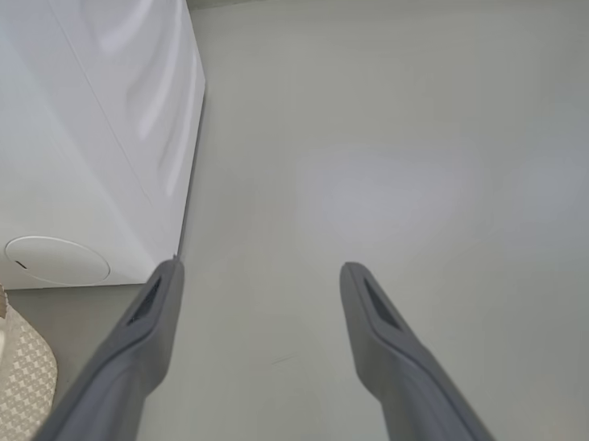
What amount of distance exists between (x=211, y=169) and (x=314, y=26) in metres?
0.413

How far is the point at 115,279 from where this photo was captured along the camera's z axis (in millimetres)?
428

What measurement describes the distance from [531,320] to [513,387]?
0.072 m

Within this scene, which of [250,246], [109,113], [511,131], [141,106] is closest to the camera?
[109,113]

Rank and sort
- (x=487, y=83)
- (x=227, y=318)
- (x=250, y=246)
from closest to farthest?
(x=227, y=318), (x=250, y=246), (x=487, y=83)

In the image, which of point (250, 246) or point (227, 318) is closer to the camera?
point (227, 318)

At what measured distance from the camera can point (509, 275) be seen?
1.450 ft

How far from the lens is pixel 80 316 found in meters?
0.431

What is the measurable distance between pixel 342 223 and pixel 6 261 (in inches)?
15.01

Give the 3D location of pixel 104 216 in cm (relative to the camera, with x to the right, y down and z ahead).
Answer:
(-16.9, -0.3, 33.4)

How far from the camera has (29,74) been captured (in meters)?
0.216

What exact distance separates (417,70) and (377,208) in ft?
1.011

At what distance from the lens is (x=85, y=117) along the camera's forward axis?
0.895 ft

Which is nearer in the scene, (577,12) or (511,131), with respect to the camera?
(511,131)

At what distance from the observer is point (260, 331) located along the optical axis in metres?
0.416

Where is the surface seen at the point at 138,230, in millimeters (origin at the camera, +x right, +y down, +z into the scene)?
(-148, 10, 361)

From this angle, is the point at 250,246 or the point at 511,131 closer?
the point at 250,246

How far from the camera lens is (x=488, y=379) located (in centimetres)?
38.0

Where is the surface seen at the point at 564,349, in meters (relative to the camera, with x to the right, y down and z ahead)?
(0.249, 0.120, 0.393)

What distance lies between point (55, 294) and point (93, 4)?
0.335m

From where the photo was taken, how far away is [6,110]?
234 millimetres

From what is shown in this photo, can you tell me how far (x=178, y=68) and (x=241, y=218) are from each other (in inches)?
8.54

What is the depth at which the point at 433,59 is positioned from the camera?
0.692 m
